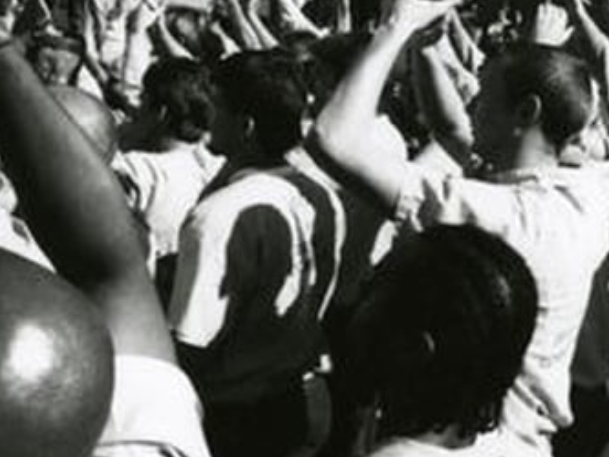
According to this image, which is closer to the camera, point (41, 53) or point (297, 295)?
point (297, 295)

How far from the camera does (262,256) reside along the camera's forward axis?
379 cm

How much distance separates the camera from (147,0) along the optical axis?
22.3 ft

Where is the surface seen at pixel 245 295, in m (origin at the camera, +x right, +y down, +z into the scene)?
(-0.18, 0.21, 3.79)

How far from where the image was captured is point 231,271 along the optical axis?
12.2ft

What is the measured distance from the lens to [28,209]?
66.0 inches

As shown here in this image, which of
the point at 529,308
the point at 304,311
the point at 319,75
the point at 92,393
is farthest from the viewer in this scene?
the point at 319,75

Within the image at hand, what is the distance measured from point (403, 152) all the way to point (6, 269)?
10.2 ft

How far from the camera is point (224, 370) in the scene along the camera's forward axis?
388cm

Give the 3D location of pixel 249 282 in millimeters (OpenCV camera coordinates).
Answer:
(-169, 165, 3783)

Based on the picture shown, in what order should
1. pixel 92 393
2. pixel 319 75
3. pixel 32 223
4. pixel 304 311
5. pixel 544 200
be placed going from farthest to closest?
pixel 319 75, pixel 304 311, pixel 544 200, pixel 32 223, pixel 92 393

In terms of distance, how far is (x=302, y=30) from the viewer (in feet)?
23.9

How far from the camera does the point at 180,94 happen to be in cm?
462

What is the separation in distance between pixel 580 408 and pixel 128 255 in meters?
2.69

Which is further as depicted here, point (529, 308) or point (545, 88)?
point (545, 88)

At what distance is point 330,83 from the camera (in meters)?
5.15

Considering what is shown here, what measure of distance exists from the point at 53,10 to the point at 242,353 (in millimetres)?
10190

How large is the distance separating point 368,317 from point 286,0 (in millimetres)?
5793

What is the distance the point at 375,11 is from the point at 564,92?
2588cm

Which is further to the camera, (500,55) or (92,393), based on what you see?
(500,55)

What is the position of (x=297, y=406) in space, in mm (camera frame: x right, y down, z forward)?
(-24, 586, 4058)

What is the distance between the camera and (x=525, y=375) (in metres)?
3.34

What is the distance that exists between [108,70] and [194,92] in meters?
2.50
